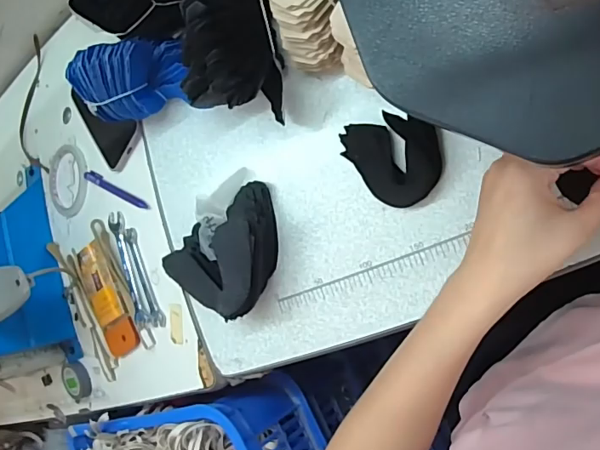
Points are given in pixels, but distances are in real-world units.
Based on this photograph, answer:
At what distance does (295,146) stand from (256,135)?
0.05 metres

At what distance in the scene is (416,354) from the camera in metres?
0.33

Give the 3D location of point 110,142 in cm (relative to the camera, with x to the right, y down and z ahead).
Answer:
(-24.5, -9.5, 62.8)

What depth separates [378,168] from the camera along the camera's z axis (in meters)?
0.42

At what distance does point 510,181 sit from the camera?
0.28 meters

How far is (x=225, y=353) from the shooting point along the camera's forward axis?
54.4cm

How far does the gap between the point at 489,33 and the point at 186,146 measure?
1.308ft

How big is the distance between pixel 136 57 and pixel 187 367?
0.34m

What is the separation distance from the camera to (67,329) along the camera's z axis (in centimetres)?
70.6

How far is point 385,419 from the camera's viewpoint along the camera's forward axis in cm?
34.8

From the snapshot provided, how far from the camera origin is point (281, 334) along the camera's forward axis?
19.77 inches

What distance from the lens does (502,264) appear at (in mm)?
291

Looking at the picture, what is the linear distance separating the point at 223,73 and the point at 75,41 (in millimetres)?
449

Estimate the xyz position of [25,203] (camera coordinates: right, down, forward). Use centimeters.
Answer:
(-41.8, -2.0, 70.4)

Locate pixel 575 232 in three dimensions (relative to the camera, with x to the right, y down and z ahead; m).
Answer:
(0.158, 0.006, 0.272)

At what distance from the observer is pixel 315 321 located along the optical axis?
0.48 metres
